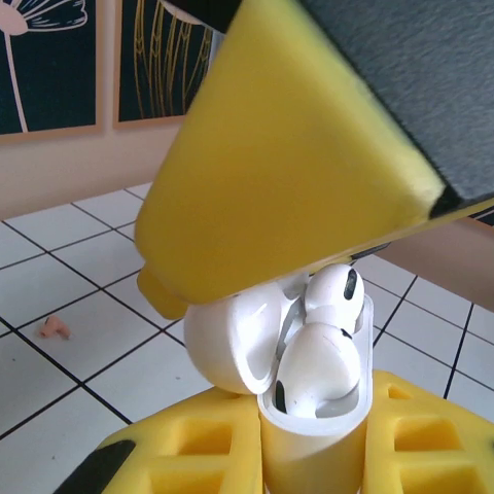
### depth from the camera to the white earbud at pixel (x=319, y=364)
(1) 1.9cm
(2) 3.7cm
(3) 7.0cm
3

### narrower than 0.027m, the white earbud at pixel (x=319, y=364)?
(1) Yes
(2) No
1

